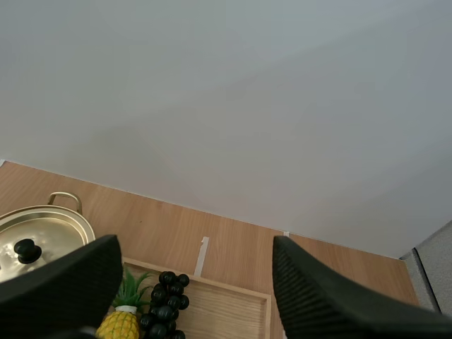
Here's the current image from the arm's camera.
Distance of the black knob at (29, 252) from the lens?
The black knob at (29, 252) sits about 14.2 inches away.
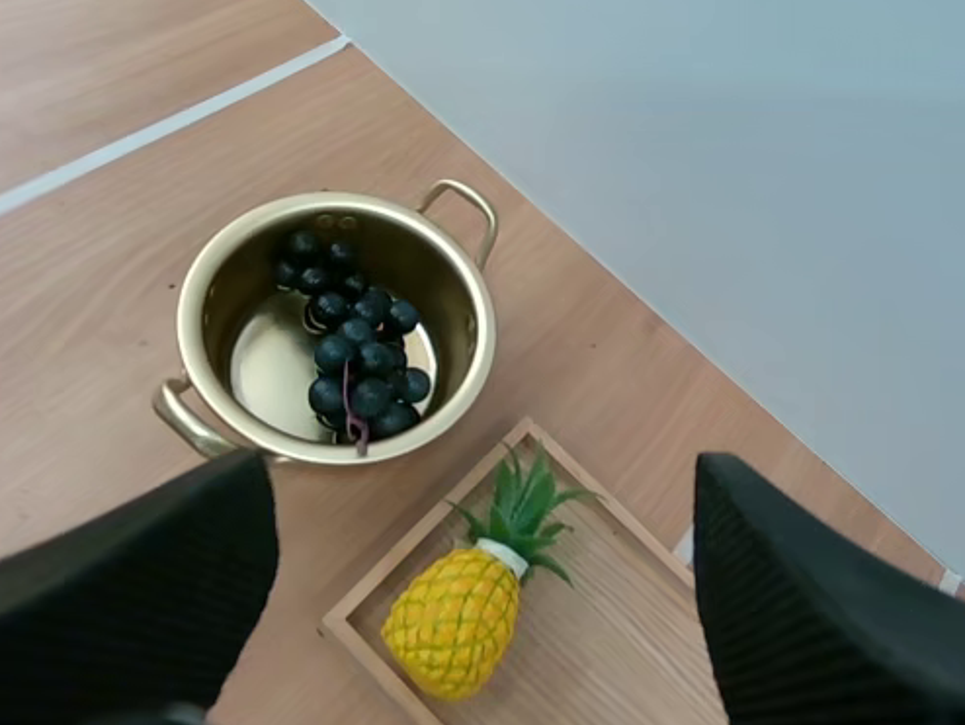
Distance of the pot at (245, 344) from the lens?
The pot at (245, 344) sits about 17.6 inches away.
